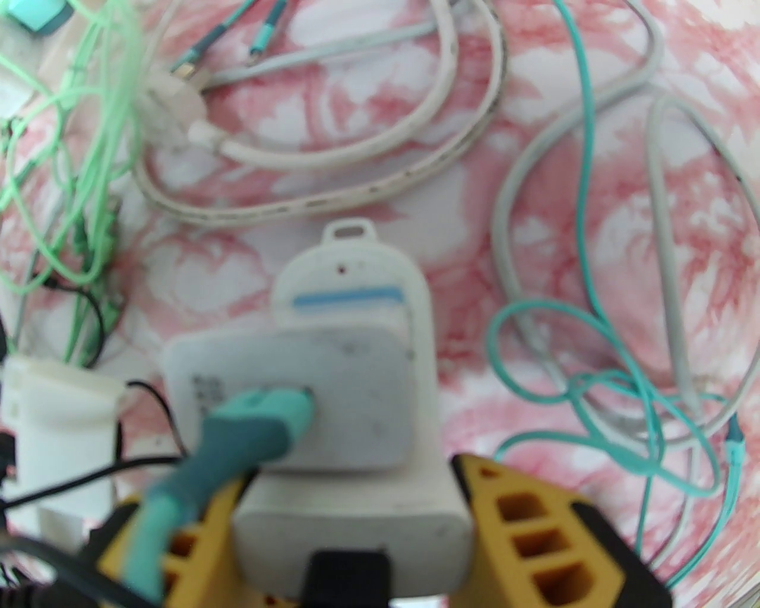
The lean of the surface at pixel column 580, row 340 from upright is 90°.
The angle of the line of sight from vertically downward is 6°.
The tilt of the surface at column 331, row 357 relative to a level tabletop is 4°.
